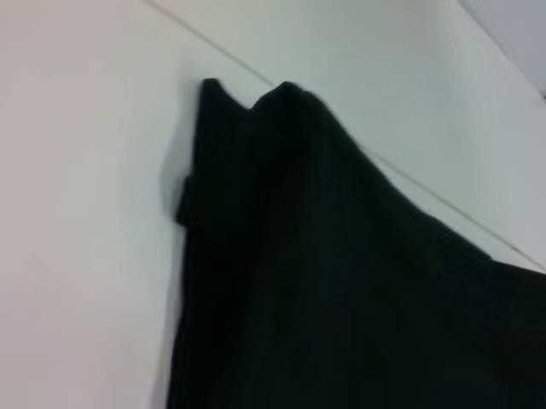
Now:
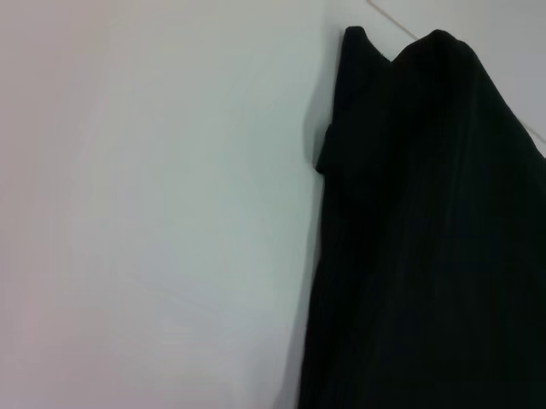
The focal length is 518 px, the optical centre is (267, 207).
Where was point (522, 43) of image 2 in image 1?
[384, 86]
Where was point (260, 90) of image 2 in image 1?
[111, 140]
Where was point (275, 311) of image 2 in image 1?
[131, 379]
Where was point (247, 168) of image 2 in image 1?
[96, 224]
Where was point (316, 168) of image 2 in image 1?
[176, 219]
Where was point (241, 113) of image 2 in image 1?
[88, 166]
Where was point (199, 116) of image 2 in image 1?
[36, 171]
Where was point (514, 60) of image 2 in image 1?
[376, 102]
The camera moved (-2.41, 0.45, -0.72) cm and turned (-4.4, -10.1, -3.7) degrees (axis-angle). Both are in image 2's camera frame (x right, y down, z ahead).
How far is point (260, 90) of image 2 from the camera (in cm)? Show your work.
In image 1: (111, 140)
Lens distortion: small
Corrected for the turn = (111, 140) rotated by (4.4, 10.1, 3.7) degrees = (211, 95)
Disparity in x = 211 - 260 = -49 px
Pixels from centre = 211 - 267 = -56 px
Depth = (focal length × move right - pixels from centre × move ahead) / disparity = (518 × (-2.41) - (-56) × (-0.72)) / (-49) = (-1248.38 - 40.32) / (-49) = -1288.7 / (-49) = 26.3 cm
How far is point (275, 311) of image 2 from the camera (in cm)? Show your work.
In image 1: (131, 379)
Lens distortion: small
Corrected for the turn = (131, 379) rotated by (4.4, 10.1, 3.7) degrees = (218, 326)
Disparity in x = 218 - 275 = -57 px
Pixels from centre = 218 - 267 = -49 px
Depth = (focal length × move right - pixels from centre × move ahead) / disparity = (518 × (-2.41) - (-49) × (-0.72)) / (-57) = (-1248.38 - 35.28) / (-57) = -1283.66 / (-57) = 22.5 cm
